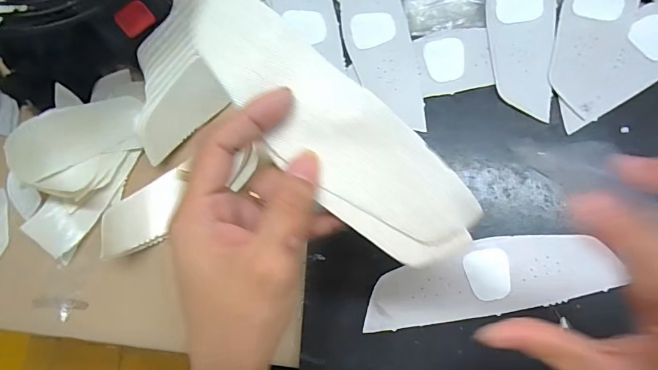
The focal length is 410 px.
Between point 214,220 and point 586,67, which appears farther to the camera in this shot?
point 586,67

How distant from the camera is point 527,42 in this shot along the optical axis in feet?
1.127

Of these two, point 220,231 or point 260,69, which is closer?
point 220,231

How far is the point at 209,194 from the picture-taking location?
18.2 cm

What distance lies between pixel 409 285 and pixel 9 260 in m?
0.380

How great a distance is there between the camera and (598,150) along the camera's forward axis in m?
0.318

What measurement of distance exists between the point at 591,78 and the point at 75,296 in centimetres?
49.0

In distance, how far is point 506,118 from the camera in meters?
0.337

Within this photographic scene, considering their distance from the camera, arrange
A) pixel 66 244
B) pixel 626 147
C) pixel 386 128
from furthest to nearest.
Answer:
1. pixel 66 244
2. pixel 626 147
3. pixel 386 128

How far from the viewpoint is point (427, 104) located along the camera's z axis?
35.0cm

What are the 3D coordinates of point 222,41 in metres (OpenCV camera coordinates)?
(-0.051, -0.070, 0.206)

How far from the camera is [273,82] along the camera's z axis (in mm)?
206

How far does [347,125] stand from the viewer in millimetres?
201

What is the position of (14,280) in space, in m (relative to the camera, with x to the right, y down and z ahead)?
(-0.297, 0.091, 0.403)

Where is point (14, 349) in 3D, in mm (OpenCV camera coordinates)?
(-837, 441, 1129)

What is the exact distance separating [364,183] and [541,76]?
0.227 meters

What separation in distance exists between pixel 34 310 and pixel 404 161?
0.384m

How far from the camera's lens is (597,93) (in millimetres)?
325

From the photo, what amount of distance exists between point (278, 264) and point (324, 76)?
9.5 centimetres

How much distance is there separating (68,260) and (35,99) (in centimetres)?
16.5

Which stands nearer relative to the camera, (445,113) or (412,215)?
(412,215)

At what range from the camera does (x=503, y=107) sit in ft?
1.112

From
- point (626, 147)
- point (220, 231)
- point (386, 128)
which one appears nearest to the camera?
point (220, 231)
